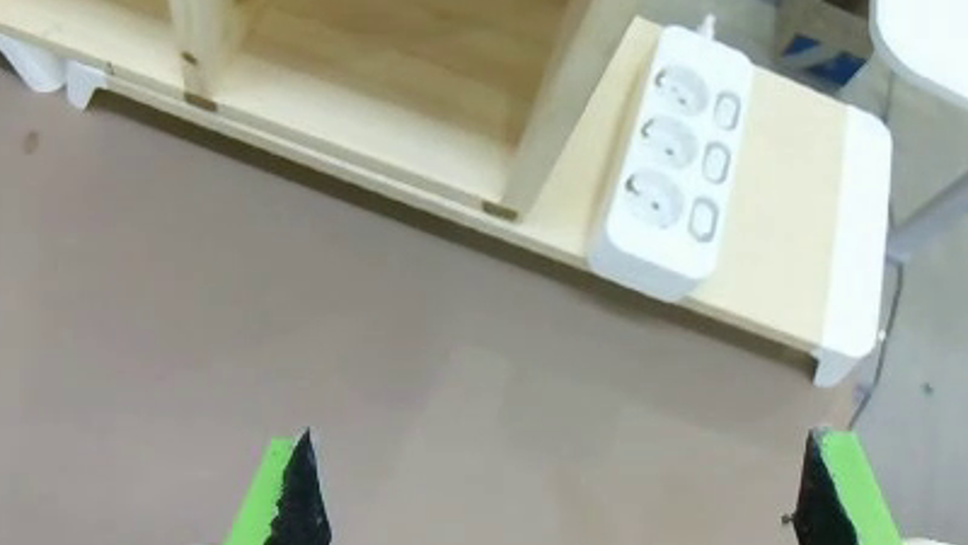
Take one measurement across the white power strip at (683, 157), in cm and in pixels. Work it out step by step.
Real size ≈ 7.0 cm
Opposite edges: (627, 139), (733, 174)
Size in pixels = √((733 − 627)² + (174 − 139)²) = 112 px
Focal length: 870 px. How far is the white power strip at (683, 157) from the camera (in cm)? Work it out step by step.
Distance from the camera = focal length × real size ÷ size in pixels = 870 × 7.0 ÷ 112 = 54.4 cm
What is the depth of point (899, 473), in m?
1.563
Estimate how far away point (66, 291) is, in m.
0.480
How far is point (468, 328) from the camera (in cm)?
53.8
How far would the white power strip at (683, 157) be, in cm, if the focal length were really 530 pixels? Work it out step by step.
Distance from the camera = focal length × real size ÷ size in pixels = 530 × 7.0 ÷ 112 = 33.1 cm
